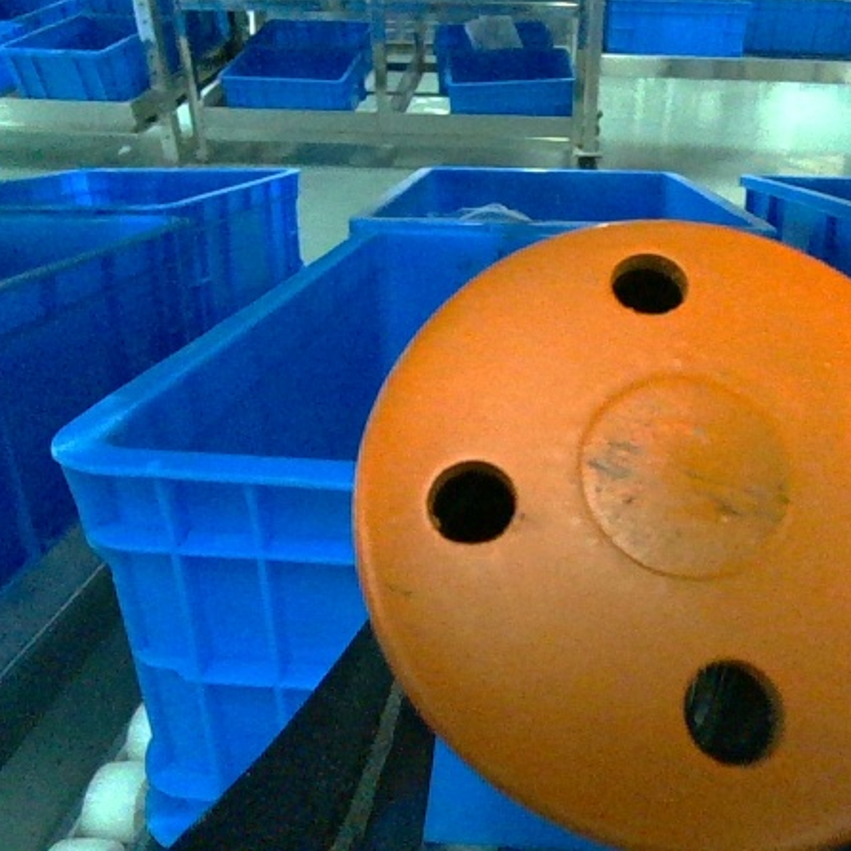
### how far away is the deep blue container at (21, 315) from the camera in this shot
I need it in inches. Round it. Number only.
17

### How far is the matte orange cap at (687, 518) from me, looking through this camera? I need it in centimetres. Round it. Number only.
7

